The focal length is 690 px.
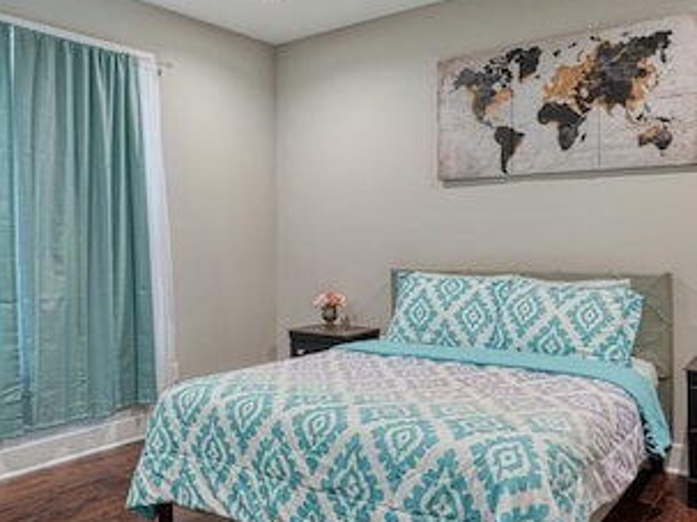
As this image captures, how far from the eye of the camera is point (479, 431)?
7.29ft

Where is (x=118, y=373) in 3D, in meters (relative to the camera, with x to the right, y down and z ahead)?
(-1.42, 0.69, 4.15)

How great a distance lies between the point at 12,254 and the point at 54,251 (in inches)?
9.9

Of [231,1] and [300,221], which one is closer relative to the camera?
[231,1]

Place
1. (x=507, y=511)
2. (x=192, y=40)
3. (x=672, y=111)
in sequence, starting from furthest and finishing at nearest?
(x=192, y=40), (x=672, y=111), (x=507, y=511)

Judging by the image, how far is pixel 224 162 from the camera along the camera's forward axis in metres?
4.98

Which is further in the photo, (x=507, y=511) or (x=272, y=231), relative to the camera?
(x=272, y=231)

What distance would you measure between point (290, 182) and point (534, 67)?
202 cm

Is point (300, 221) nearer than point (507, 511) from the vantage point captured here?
No

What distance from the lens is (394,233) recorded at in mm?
4870

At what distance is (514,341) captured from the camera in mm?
3721

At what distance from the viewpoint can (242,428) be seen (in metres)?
2.55

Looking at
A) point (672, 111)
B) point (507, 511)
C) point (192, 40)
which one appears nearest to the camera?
point (507, 511)

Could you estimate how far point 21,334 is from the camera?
3.65 meters

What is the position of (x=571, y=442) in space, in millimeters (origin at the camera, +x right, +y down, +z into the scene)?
(705, 580, 2279)

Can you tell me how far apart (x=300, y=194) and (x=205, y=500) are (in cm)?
304

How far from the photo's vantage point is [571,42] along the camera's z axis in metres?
4.06

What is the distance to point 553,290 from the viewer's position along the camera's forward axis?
148 inches

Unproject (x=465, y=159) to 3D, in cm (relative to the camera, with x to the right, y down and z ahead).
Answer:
(74, -65, 448)

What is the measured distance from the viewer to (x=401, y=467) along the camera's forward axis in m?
2.18

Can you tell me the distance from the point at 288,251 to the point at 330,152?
0.84 metres

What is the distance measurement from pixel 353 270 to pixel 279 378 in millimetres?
2176

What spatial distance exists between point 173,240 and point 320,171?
4.15 feet
